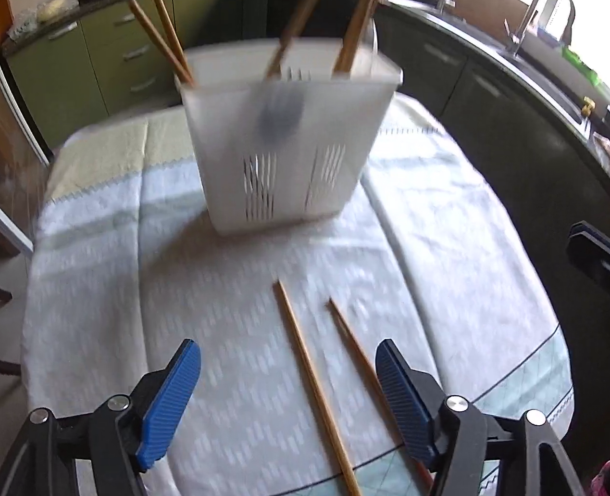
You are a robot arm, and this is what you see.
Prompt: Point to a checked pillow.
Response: not visible

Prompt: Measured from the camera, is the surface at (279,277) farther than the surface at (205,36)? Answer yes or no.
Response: no

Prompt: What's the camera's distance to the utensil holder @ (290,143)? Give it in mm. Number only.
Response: 189

